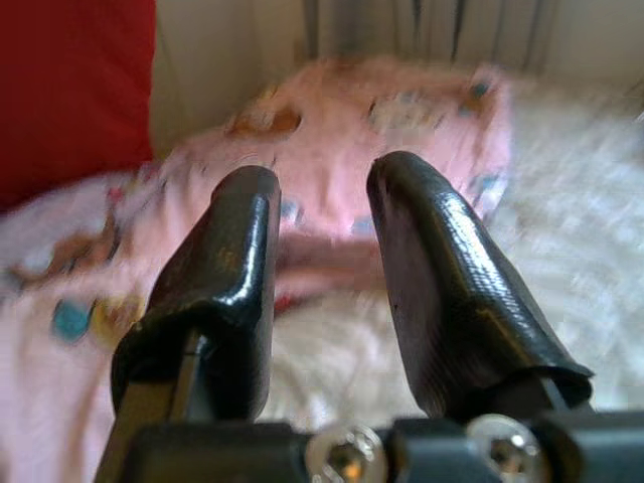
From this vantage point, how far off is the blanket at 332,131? The depth of the blanket at 332,131 is 798mm.
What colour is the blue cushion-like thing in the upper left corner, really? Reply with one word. Red
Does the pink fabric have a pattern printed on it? Yes, the pink fabric is decorated with a colourful print.
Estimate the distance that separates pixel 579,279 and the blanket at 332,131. The distance of pixel 579,279 from the blanket at 332,131 is about 493mm.
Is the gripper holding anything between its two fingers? No, the space between the gripper's fingers is empty.
